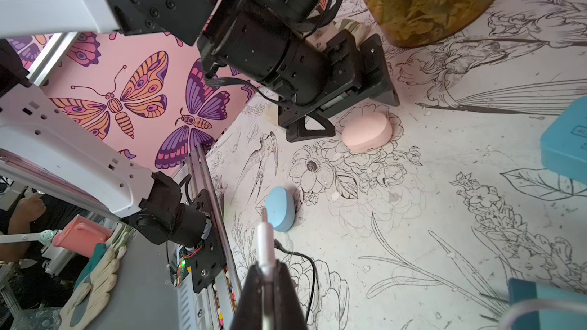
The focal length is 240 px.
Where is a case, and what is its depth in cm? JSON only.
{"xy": [366, 132], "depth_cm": 30.6}
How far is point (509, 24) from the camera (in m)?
0.276
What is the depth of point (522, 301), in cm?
15.3
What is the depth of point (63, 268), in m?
1.111
